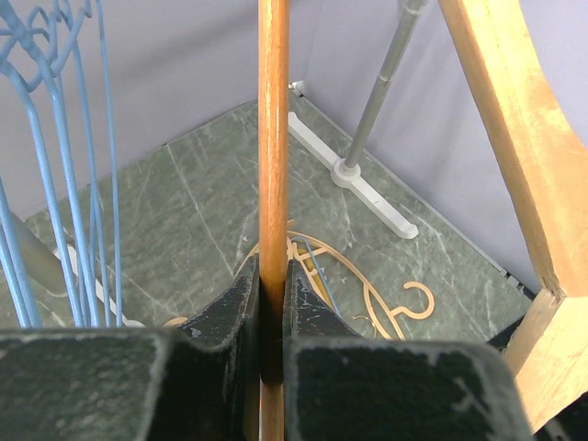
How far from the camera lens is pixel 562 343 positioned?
0.454 ft

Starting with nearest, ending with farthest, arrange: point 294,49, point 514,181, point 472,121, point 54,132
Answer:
point 514,181 < point 54,132 < point 472,121 < point 294,49

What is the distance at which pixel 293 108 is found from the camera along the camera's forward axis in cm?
82.5

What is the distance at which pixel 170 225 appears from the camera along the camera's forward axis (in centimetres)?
62.9

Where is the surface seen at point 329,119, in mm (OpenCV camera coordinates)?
(85, -241, 844)

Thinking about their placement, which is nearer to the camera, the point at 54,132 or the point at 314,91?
the point at 54,132

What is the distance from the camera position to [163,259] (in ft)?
1.957

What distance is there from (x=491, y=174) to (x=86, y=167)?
28.42 inches

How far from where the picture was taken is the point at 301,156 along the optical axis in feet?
2.492

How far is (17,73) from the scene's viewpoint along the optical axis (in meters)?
0.436

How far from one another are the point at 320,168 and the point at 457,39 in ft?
2.079

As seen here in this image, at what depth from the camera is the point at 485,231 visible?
28.97 inches

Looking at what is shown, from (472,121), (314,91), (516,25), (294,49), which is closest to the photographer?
(516,25)

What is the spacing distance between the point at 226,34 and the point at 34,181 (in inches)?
15.75

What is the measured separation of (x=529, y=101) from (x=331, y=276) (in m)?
0.539

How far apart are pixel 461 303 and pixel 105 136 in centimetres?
69.4

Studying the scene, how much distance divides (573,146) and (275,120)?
0.102 meters

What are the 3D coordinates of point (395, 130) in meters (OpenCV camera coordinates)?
(0.218, -0.198, 0.764)

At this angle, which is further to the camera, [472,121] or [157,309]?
[472,121]

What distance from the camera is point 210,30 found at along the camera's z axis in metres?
0.602

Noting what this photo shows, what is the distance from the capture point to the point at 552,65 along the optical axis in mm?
503

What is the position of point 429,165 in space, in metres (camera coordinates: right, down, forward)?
(0.285, -0.119, 0.751)

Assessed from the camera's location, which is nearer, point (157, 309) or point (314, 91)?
point (157, 309)
